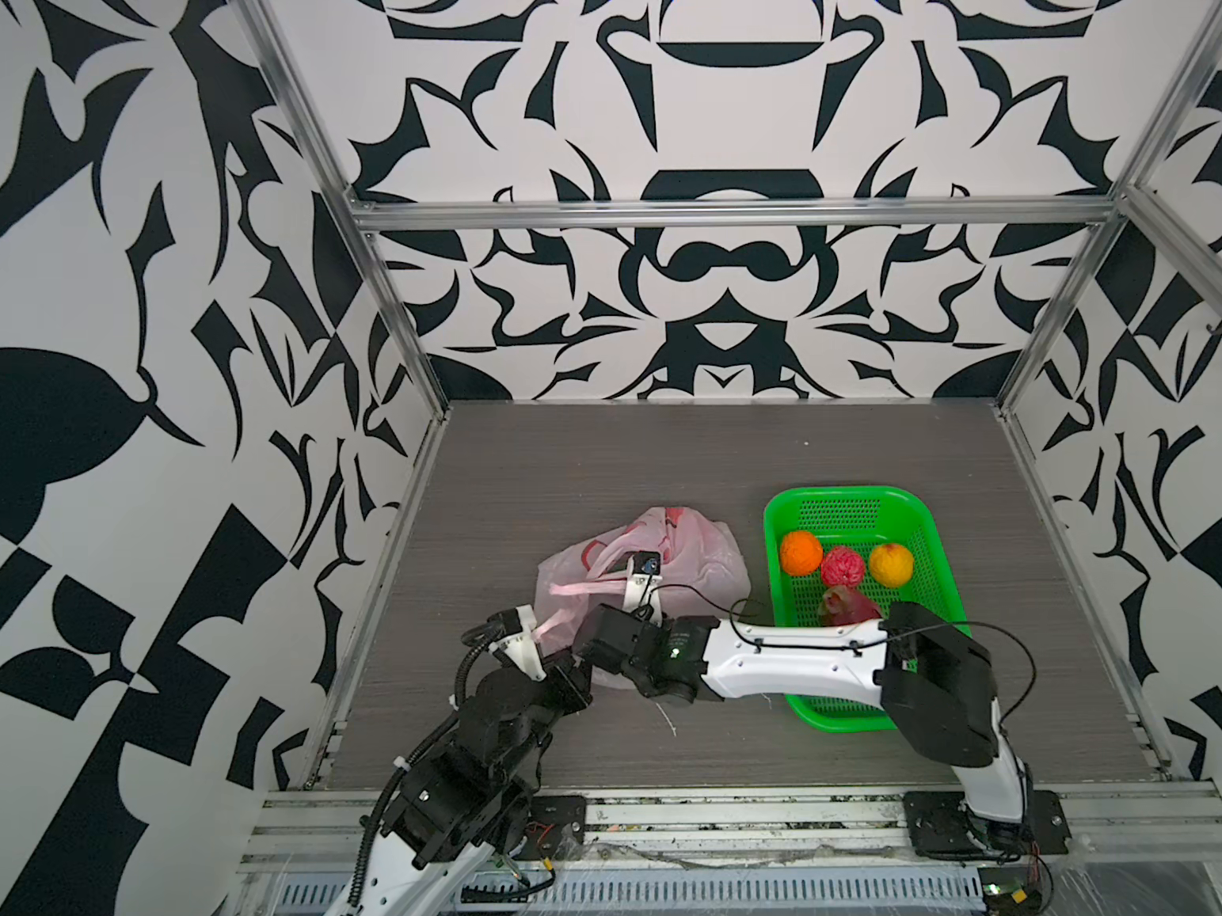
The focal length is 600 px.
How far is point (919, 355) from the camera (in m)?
1.207
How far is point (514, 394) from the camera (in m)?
1.285
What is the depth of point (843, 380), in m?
1.250
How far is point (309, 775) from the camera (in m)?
0.841
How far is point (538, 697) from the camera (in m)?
0.678
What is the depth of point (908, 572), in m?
0.937
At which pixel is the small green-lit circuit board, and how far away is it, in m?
(1014, 897), 0.713 m
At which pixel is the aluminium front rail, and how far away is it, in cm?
(1132, 828), 77.6 cm
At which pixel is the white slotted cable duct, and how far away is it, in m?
(882, 887), 0.716 m
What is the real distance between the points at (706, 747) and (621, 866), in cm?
17.5
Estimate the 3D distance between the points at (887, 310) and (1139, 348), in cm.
40.2
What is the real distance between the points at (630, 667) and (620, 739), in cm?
27.8
